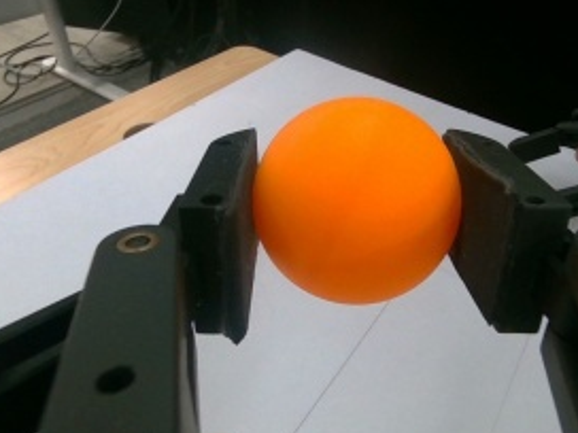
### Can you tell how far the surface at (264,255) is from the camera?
The distance between the lens and the surface at (264,255) is 13.8 inches.

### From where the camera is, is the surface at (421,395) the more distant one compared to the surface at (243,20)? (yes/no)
No.

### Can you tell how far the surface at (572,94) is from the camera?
The distance from the camera to the surface at (572,94) is 39.7 inches.

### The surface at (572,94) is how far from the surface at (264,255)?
The distance of the surface at (264,255) from the surface at (572,94) is about 38.9 inches.

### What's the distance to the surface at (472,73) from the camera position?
Measured from the camera, the surface at (472,73) is 45.9 inches away.

